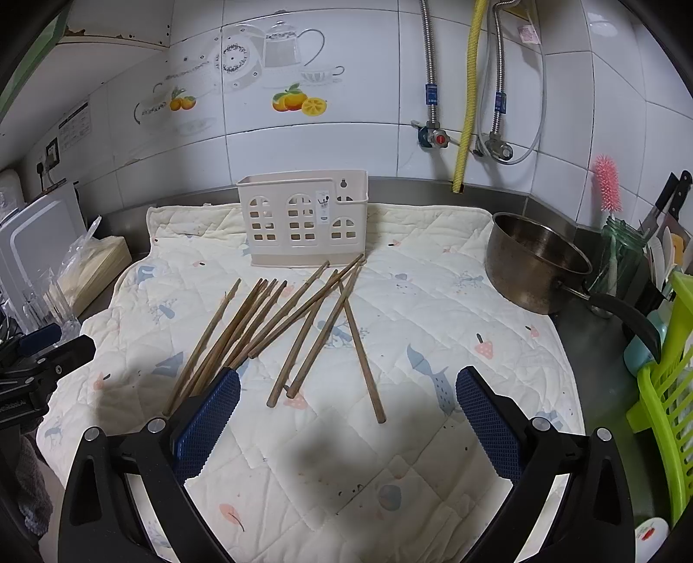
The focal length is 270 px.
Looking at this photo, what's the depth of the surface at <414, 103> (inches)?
15.3 inches.
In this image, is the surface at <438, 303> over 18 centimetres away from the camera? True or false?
True.
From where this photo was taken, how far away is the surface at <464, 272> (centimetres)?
41.0 centimetres.
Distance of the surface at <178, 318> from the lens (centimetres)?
32.3 centimetres.
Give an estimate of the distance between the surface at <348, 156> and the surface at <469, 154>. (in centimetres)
24.5 centimetres.
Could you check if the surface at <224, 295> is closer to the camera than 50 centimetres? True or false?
True.
